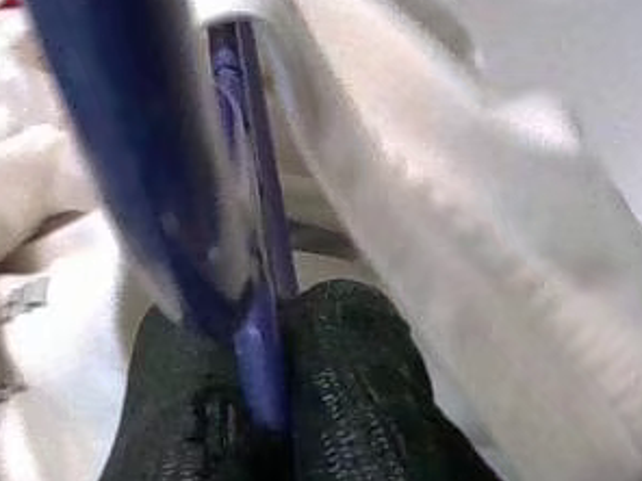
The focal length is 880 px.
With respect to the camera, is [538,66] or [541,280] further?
[538,66]

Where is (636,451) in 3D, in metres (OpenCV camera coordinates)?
(0.057, 0.039, 0.165)

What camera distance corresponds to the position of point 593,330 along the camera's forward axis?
6.75 inches

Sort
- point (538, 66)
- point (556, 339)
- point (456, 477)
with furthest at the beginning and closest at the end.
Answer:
point (538, 66), point (556, 339), point (456, 477)

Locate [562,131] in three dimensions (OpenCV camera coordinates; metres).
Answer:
(0.053, -0.024, 0.200)

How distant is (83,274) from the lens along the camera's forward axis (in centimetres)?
27.1

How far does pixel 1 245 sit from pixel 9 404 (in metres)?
0.083

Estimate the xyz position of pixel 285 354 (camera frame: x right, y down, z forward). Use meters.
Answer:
(-0.003, 0.010, 0.076)

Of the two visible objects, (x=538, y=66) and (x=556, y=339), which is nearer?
(x=556, y=339)

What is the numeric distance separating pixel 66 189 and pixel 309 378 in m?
0.264

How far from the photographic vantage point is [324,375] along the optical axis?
72mm

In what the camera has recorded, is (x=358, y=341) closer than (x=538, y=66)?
Yes

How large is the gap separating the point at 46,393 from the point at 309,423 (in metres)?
0.192

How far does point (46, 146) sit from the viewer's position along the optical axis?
1.118 ft

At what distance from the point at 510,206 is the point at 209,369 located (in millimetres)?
115

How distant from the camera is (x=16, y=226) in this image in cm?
31.0

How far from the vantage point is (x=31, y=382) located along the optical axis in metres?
0.246

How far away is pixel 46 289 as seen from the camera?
271 mm

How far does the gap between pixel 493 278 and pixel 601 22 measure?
0.426 feet

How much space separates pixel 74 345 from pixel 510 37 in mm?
162

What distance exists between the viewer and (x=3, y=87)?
1.238 ft

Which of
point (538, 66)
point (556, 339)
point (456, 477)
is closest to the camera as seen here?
point (456, 477)

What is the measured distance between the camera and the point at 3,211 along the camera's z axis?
31.3cm
